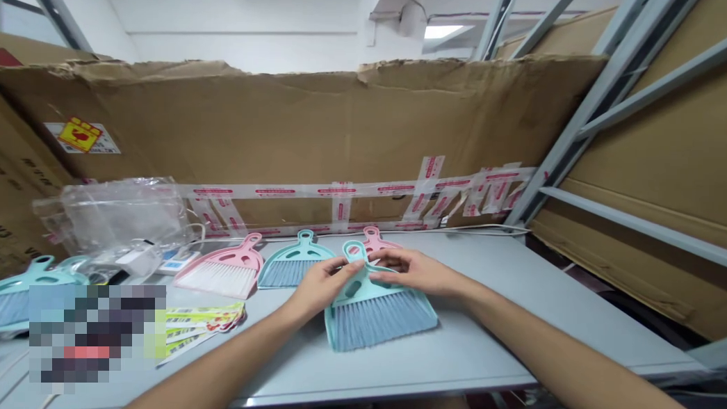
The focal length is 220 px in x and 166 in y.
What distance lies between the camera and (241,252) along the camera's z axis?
1.597ft

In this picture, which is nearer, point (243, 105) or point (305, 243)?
point (243, 105)

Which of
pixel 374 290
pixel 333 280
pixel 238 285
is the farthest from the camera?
pixel 238 285

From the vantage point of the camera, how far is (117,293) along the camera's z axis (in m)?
0.315

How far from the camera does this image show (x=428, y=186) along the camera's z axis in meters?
0.527

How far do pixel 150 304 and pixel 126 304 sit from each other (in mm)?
38

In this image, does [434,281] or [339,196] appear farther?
[339,196]

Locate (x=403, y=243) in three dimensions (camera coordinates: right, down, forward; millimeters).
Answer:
(98, 134, 586)

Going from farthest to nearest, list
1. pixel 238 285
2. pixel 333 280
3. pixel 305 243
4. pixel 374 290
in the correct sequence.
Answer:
pixel 305 243
pixel 238 285
pixel 374 290
pixel 333 280

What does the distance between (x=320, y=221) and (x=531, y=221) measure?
22.32 inches

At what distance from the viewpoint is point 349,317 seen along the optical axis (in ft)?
1.099

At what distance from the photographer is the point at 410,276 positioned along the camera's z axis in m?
0.344

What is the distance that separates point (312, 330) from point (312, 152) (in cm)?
40.7

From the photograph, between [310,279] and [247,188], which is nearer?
[310,279]

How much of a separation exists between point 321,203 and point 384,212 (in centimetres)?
16.9

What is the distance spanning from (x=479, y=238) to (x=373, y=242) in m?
0.287

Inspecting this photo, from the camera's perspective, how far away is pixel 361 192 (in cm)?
49.7

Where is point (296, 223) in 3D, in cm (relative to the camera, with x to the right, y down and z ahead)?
(-17.9, 6.5, 56.2)

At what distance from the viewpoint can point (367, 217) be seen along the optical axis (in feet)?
1.910

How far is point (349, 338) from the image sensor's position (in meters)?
0.320

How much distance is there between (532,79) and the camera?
427 millimetres

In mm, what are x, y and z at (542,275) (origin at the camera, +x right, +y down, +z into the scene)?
(370, 199, 516)

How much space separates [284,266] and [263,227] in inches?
6.71
